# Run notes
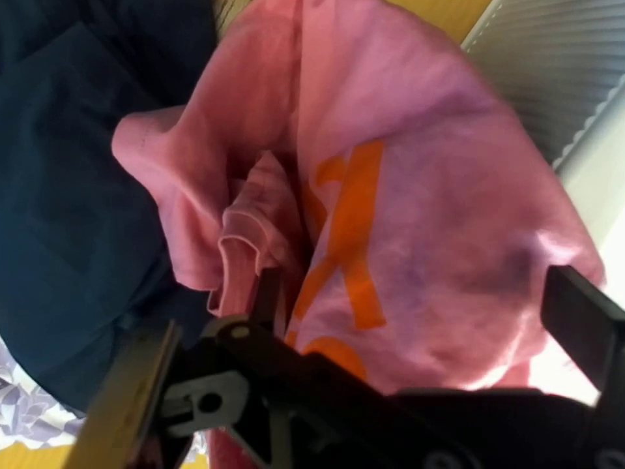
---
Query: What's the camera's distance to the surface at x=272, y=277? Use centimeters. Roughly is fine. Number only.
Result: 15
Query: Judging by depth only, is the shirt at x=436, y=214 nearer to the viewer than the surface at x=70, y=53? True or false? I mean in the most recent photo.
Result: true
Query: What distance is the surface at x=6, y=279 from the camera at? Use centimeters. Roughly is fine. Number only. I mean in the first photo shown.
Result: 24
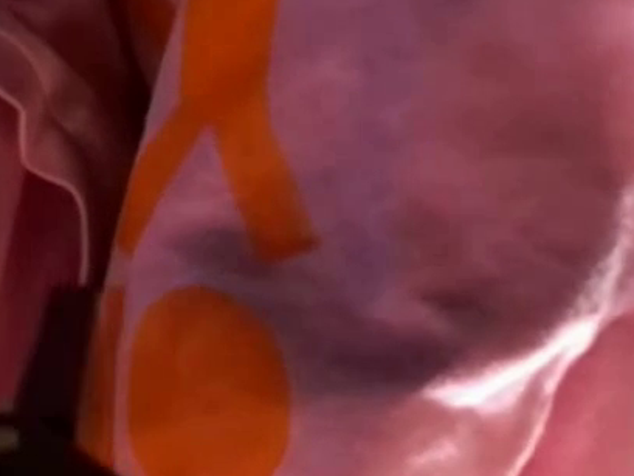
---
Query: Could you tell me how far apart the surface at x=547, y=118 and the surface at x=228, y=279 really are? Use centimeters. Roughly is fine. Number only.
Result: 6
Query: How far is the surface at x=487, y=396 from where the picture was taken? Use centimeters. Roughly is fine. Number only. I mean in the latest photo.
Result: 18
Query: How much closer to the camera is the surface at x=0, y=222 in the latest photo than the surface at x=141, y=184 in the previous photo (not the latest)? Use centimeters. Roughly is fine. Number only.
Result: 3
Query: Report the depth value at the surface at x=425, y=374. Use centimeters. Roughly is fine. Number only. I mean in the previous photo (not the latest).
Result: 17
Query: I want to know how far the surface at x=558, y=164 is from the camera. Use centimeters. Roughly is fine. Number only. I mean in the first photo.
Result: 18
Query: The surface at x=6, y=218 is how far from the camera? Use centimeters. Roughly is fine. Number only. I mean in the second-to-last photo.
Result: 23
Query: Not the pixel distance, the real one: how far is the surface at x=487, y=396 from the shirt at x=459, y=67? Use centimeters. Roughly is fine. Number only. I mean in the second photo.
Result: 5
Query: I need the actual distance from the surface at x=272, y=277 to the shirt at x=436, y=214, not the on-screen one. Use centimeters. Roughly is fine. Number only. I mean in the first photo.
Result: 7
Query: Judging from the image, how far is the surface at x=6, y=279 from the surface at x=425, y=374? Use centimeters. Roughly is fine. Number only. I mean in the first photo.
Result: 21
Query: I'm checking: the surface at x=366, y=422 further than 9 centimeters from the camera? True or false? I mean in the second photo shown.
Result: true
